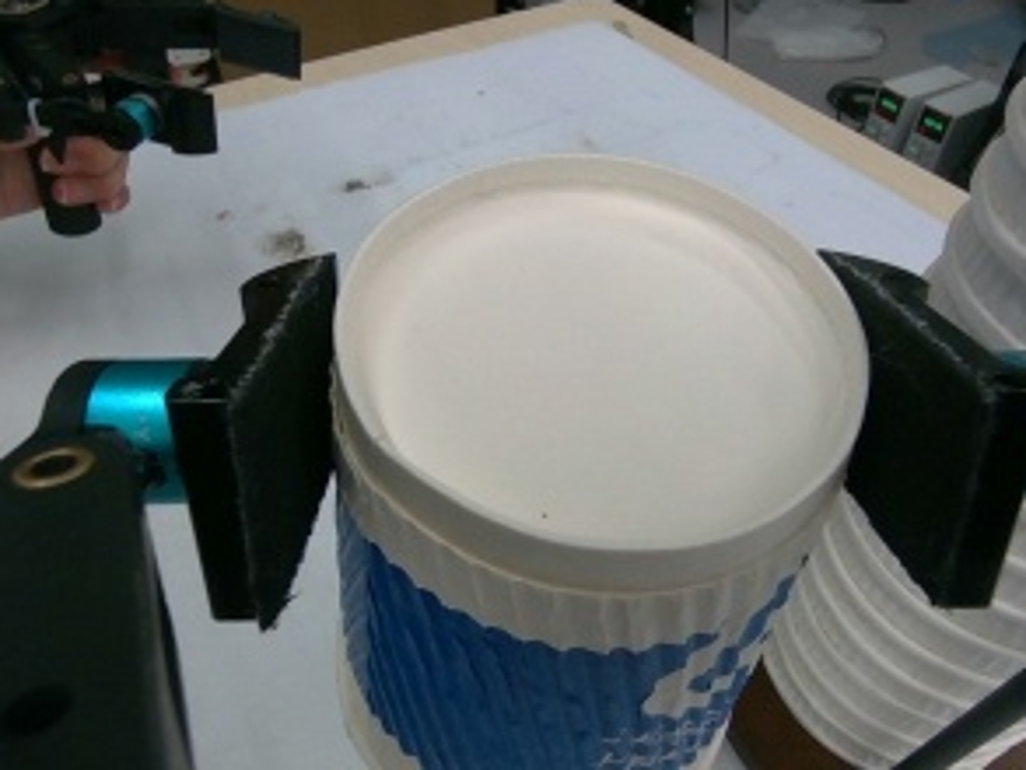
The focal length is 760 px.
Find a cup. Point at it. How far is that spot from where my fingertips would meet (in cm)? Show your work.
Where the fingertips would meet: pixel (574, 393), depth ≈ 11.2 cm
Cup: pixel (600, 341), depth ≈ 8.8 cm
Ahead = object depth - fingertip depth = 8.8 - 11.2 = -2.4 cm
Right of the fingertips ≈ 0.1 cm
Down from the fingertips ≈ -0.7 cm
Straight-line distance = √(ahead² + right² + down²) = √((-2.4)² + 0.1² + (-0.7)²) = 2.5 cm
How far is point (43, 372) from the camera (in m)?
0.359
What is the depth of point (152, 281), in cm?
40.8
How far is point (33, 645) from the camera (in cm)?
4.9
